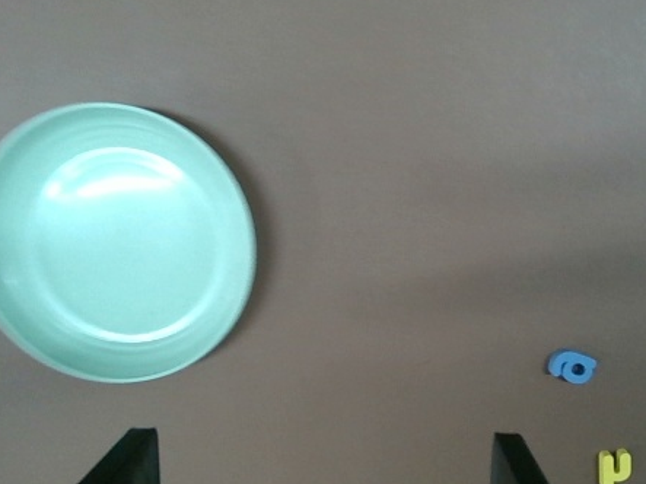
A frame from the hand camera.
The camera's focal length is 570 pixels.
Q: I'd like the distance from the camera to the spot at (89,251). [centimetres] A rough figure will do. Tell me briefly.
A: The estimated depth of the spot at (89,251) from the camera is 43 cm.
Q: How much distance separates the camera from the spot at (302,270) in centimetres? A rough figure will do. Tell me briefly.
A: The range from the camera to the spot at (302,270) is 43 cm.
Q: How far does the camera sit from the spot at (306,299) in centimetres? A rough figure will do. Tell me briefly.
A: Looking through the camera, the spot at (306,299) is about 43 cm away.
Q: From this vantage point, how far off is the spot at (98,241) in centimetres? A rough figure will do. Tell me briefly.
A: From the viewpoint of this photo, the spot at (98,241) is 43 cm away.
